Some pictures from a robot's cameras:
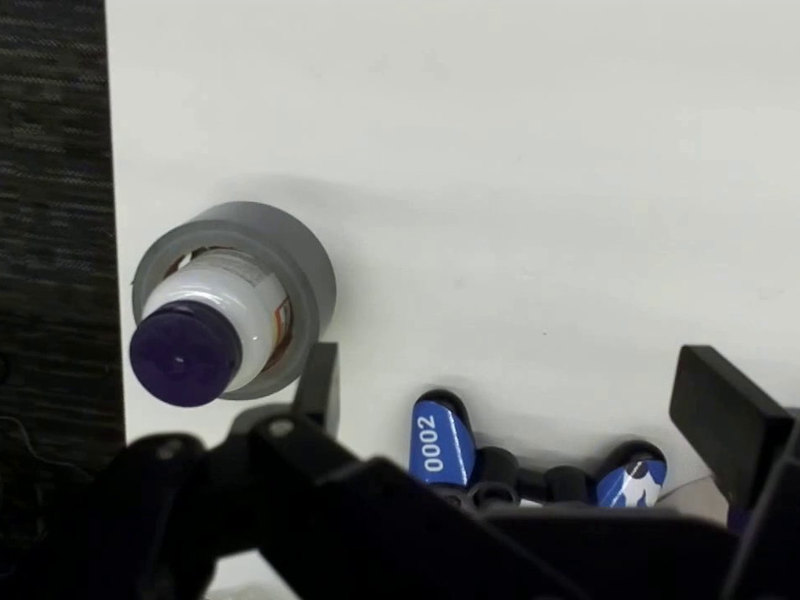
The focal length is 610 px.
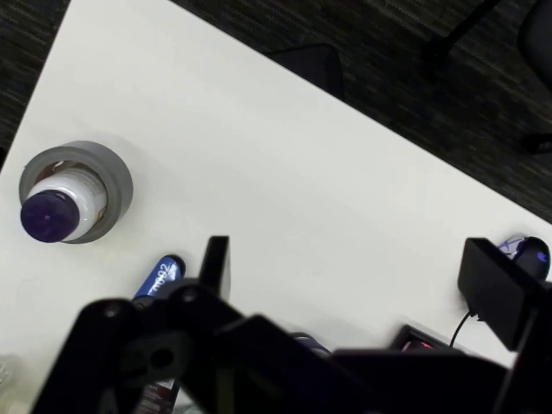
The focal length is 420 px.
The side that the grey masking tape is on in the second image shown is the left.
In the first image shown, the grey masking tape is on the left.
